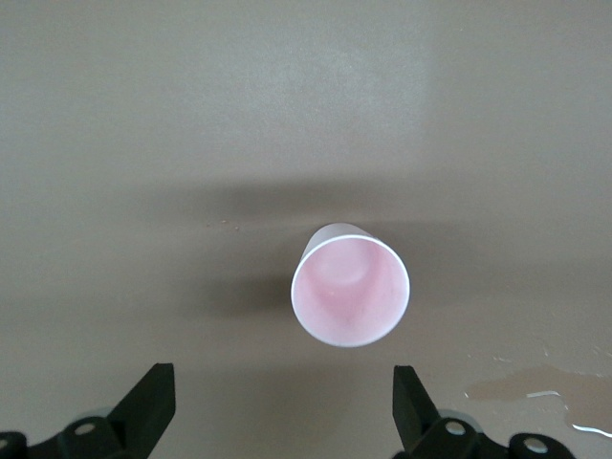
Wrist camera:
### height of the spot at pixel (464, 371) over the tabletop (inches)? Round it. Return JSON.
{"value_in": 0}

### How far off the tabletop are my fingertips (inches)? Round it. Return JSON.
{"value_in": 6}

